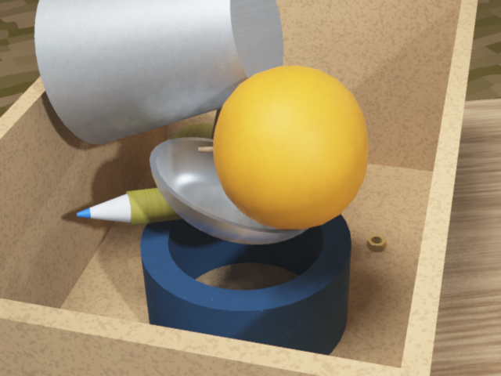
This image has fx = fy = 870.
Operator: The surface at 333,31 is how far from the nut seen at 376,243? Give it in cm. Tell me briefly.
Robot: About 12.8 centimetres.
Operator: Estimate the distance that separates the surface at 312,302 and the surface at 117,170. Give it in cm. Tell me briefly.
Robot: Approximately 16.9 centimetres.
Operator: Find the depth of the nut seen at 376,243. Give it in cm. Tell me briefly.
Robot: I'd estimate 49.6 centimetres.
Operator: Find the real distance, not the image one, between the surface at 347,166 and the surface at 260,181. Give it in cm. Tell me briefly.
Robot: That's roughly 3.5 centimetres.
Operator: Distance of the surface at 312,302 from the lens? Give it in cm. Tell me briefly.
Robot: Around 39.5 centimetres.
